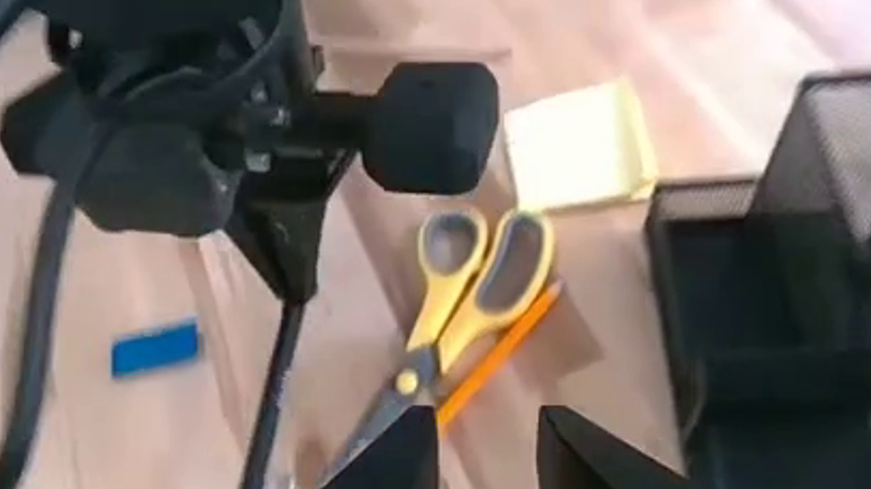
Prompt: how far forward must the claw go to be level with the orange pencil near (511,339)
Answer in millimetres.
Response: About 223 millimetres.

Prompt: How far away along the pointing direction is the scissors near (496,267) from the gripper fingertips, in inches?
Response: Looks like 10.0 inches.

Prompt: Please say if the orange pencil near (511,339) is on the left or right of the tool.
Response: Right, I think.

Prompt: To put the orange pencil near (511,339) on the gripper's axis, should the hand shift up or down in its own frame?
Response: The gripper should go down.

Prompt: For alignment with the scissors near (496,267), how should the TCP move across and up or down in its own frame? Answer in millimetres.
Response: It's 23 millimetres right and 50 millimetres down in the gripper's frame.

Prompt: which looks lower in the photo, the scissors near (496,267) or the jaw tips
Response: The jaw tips are lower in the photo.

